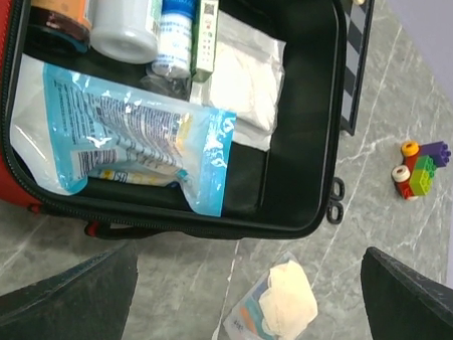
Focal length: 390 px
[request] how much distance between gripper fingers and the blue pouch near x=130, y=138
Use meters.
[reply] 0.161 m
